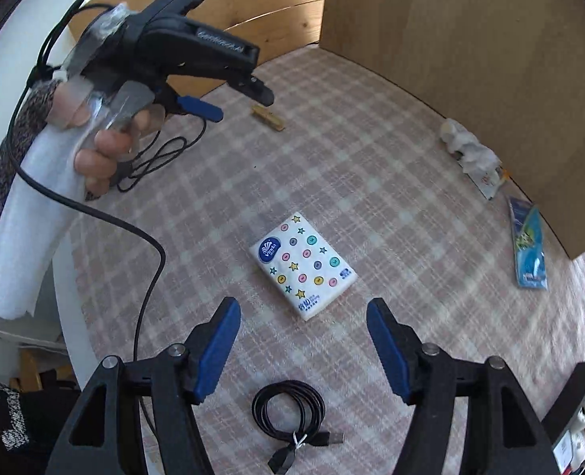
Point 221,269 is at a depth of 21.9 centimetres.
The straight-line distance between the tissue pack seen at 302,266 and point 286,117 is 19.6 centimetres.
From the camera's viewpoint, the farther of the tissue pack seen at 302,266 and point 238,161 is point 238,161.
